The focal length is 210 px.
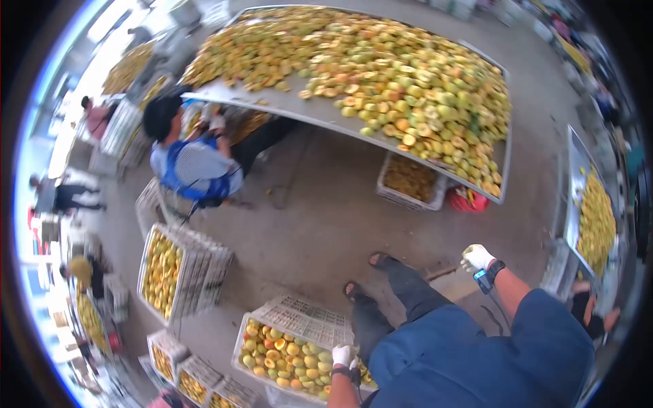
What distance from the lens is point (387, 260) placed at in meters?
1.094

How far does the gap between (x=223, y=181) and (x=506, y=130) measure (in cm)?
149.6

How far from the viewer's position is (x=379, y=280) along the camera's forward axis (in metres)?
1.193

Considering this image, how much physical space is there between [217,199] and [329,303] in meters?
0.920

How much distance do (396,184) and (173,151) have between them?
3.757ft

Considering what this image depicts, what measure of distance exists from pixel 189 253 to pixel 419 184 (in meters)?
1.300

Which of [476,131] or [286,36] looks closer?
[476,131]

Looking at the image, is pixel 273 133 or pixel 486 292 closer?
pixel 486 292

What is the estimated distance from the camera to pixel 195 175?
0.744m

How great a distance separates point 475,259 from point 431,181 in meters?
0.782

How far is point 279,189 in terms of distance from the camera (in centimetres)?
129.8

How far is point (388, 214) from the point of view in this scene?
122.3cm

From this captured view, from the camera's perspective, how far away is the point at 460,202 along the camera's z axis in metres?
1.049

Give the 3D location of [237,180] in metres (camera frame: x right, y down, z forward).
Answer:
(-0.514, -0.163, 1.034)

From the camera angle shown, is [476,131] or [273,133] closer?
[476,131]

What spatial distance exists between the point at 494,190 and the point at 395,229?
633mm

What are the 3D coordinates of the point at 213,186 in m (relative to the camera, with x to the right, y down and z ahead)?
(-0.593, -0.120, 0.912)

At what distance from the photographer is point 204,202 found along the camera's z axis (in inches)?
39.44

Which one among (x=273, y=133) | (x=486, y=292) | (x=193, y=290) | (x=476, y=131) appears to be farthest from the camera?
(x=273, y=133)

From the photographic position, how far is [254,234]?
1237 mm

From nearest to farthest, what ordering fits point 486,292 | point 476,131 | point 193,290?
1. point 486,292
2. point 476,131
3. point 193,290

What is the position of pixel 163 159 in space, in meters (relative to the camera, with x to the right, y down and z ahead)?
(-0.723, -0.216, 0.647)

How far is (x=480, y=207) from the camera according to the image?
0.953 meters
